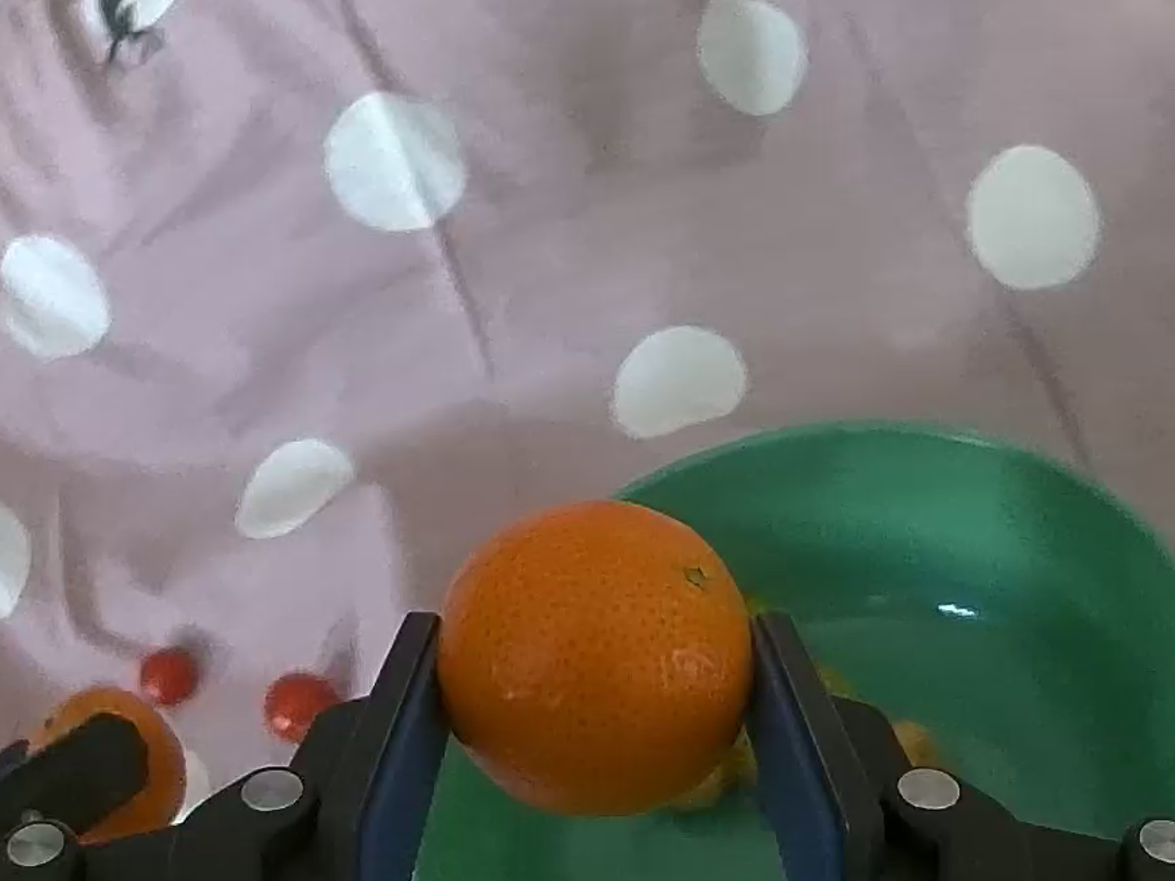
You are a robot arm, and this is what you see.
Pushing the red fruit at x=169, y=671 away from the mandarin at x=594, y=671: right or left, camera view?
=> left
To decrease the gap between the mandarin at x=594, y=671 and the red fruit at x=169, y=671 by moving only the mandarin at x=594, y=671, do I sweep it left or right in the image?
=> left
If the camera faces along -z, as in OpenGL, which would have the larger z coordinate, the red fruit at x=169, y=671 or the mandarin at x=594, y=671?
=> the mandarin
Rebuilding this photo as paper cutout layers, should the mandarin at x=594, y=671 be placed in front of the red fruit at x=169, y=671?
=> yes
